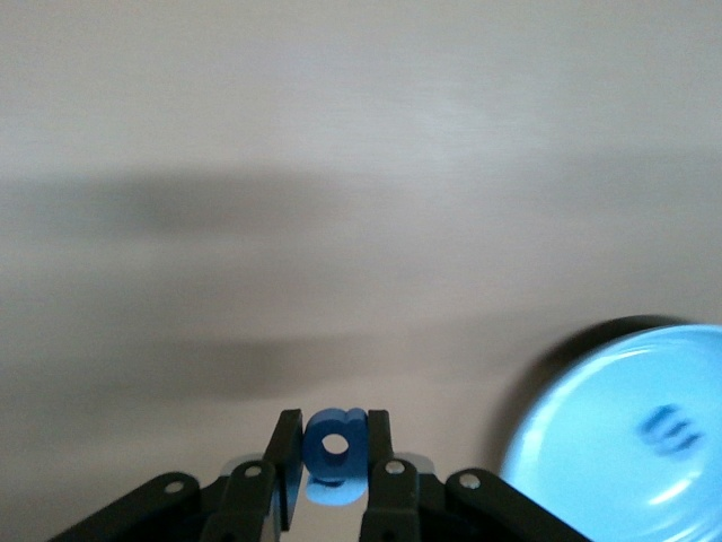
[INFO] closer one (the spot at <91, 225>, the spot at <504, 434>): The spot at <91, 225>.
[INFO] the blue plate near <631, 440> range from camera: 274 millimetres.
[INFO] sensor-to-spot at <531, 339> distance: 257 millimetres.
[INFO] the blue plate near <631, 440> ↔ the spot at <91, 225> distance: 337 millimetres.
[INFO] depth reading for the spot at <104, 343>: 231 millimetres.
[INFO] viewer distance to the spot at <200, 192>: 218 millimetres.
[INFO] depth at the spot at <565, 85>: 225 millimetres.
